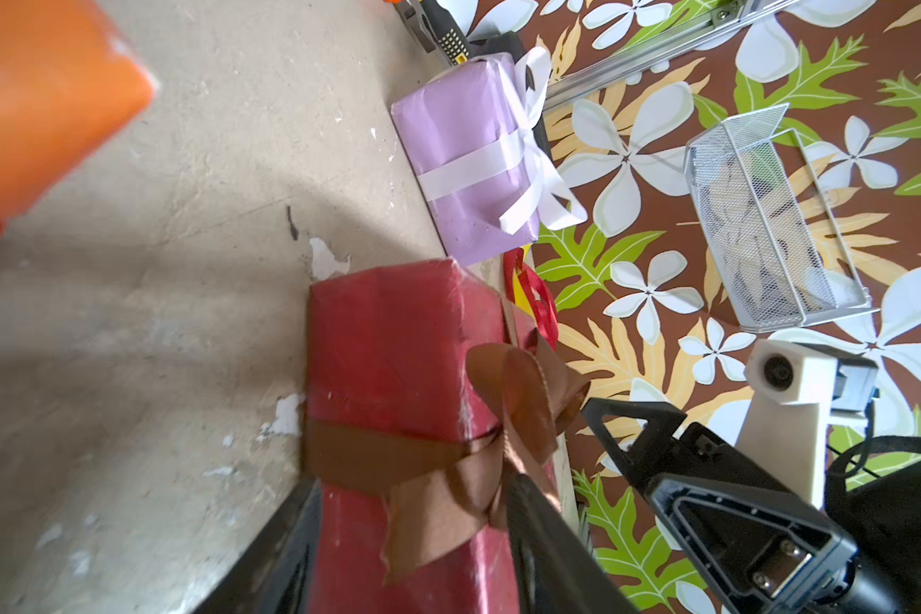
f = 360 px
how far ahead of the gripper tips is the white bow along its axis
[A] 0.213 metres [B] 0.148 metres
A
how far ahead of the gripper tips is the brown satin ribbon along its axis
0.010 metres.
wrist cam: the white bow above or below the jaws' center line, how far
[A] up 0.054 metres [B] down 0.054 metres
A
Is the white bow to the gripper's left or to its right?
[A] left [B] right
B
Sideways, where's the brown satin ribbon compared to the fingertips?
Right 0.007 metres.
